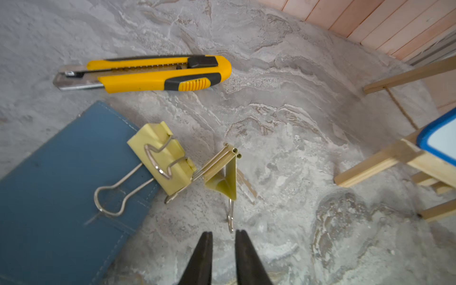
Are the gripper fingertips closer than 8 cm to the yellow-and-black utility knife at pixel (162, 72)? True or false? -> False.
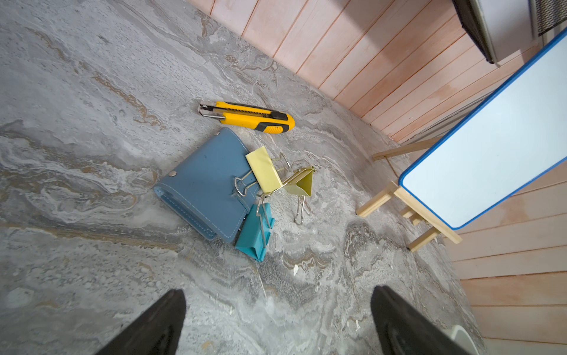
Are the gripper fingertips closer than 47 cm to the yellow-and-black utility knife? True or false? -> True.
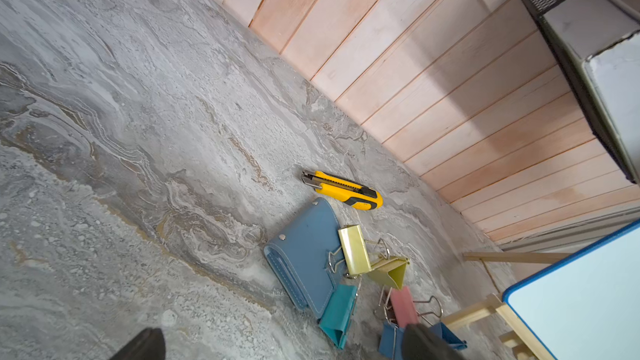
Are the gripper fingertips closer than 60 cm to the yellow-and-black utility knife? True or false? -> True.
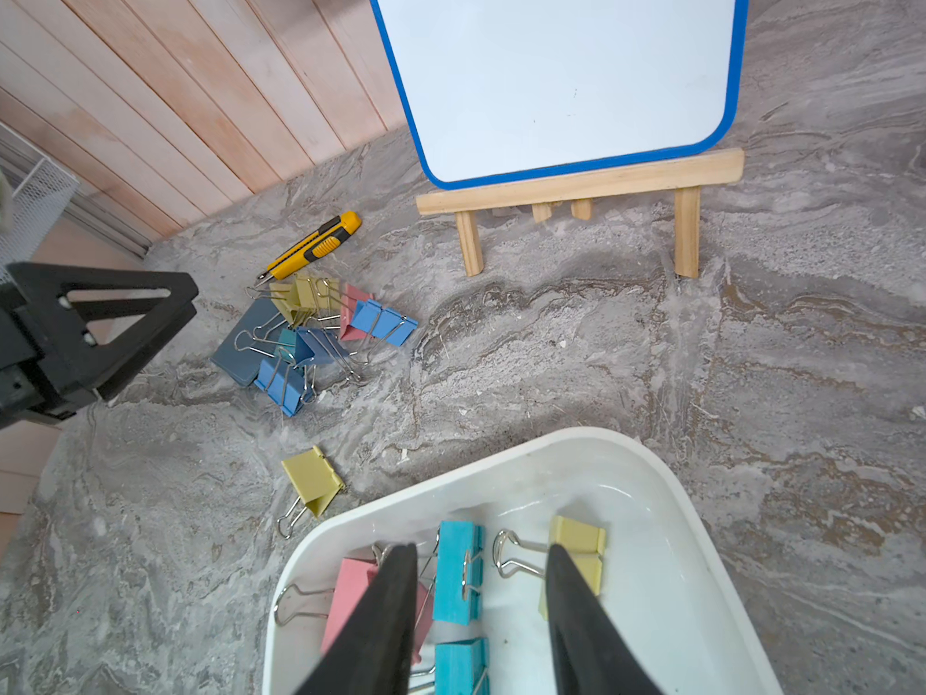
Are the gripper fingertips closer than 40 cm to the glossy whiteboard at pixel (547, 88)? True or false? -> True.
